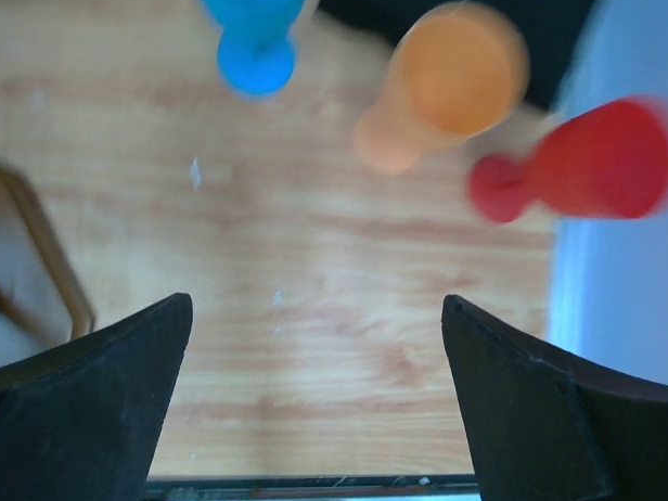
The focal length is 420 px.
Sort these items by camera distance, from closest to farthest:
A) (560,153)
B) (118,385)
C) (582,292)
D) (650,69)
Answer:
(118,385)
(560,153)
(650,69)
(582,292)

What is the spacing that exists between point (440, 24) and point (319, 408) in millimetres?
348

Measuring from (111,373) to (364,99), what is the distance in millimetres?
384

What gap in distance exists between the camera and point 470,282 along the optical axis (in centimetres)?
44.5

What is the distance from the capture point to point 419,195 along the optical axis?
435 millimetres

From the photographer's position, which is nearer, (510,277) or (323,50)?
(323,50)

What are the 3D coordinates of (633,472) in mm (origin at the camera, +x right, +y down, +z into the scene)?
(42, 31, 59)

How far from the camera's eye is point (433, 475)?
438 mm

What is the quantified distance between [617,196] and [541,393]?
0.766 feet

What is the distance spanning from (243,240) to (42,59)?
9.49 inches

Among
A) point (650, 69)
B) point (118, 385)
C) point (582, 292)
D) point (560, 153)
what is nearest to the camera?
point (118, 385)

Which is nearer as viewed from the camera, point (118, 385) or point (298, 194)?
point (118, 385)

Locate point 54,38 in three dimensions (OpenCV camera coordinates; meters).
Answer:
(-0.253, -0.192, 0.377)

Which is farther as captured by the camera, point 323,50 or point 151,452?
point 323,50

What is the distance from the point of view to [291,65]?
40.8cm

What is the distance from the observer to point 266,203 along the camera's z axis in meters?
0.409

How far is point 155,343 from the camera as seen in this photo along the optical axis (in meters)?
0.120

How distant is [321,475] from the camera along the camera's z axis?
41.9cm

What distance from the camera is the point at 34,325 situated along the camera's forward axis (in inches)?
14.75

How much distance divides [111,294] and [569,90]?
51.1 centimetres

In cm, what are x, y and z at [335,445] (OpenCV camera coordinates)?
(0.2, 19.6, 42.2)

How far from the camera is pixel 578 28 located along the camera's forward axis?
44.6 cm

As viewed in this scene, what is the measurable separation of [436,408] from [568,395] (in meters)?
0.399
